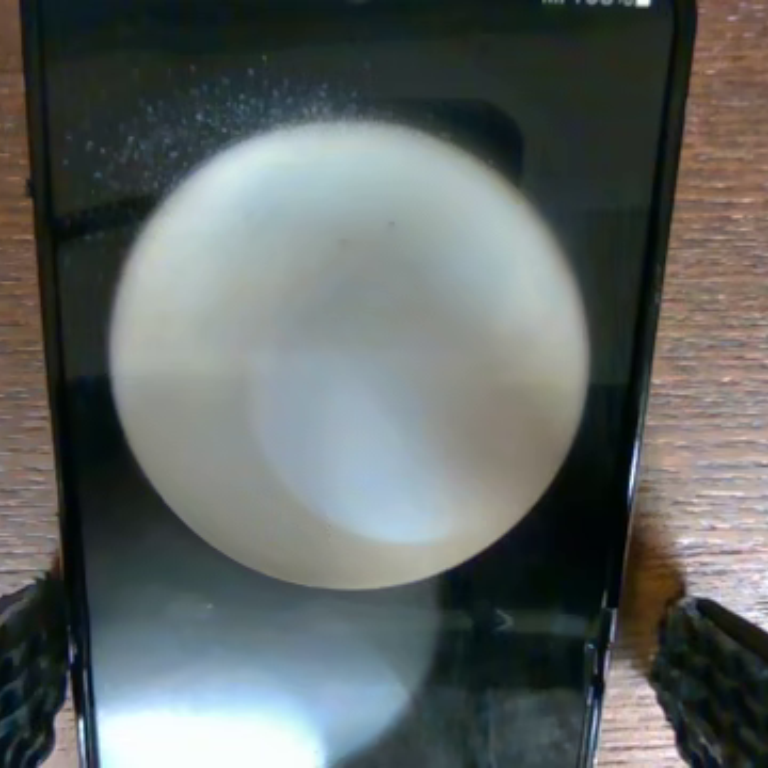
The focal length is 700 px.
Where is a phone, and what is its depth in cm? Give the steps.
Location: (240, 664)
Endpoints: (50, 384), (647, 384)
Apparent span = 647 - 50 = 597 px
True span: about 7.7 cm
Distance from the camera = focal length * true span / apparent span = 700 * 7.7 / 597 = 9.0 cm
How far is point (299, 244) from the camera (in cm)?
8.4
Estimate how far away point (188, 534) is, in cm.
9.2
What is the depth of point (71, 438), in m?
0.089
